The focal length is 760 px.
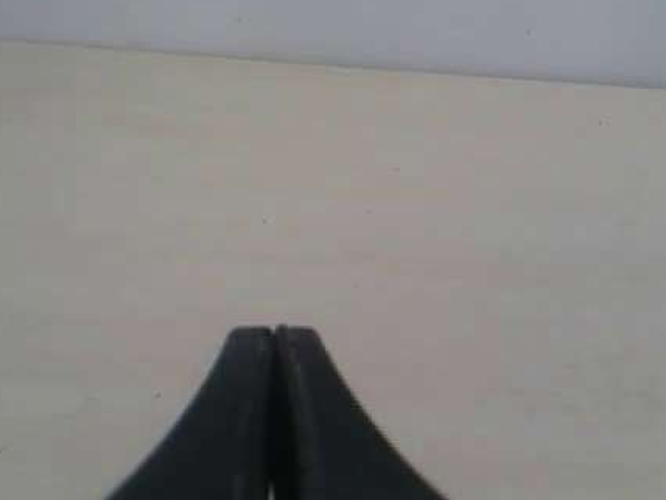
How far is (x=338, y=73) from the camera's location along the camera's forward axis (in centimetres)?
66.3

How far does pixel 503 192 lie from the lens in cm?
53.3

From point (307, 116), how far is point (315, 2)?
0.391 feet

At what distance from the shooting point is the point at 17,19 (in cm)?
64.3

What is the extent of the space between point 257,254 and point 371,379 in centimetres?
10.9

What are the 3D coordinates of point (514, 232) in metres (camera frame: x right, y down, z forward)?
(0.113, -0.011, 0.495)

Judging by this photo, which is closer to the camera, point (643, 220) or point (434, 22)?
point (643, 220)

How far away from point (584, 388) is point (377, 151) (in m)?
0.233

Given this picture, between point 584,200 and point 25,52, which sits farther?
point 25,52

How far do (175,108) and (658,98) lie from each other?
416 millimetres

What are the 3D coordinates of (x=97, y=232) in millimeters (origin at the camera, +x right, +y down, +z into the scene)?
(-140, -10, 448)

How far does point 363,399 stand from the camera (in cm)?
37.1

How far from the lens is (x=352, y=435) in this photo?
0.286ft

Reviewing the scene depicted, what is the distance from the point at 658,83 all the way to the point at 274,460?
2.282ft

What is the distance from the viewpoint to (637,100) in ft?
2.226

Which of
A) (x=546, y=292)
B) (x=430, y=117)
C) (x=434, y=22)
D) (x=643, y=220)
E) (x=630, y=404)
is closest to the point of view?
(x=630, y=404)

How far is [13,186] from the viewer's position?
47.5 cm

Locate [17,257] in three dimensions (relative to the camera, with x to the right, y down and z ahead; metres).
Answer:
(-0.177, 0.005, 0.422)

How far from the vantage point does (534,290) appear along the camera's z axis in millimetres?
451

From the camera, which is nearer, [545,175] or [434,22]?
[545,175]

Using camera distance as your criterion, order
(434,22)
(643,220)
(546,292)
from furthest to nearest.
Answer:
1. (434,22)
2. (643,220)
3. (546,292)

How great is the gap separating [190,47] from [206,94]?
0.276 feet

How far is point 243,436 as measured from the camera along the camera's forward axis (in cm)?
8.5
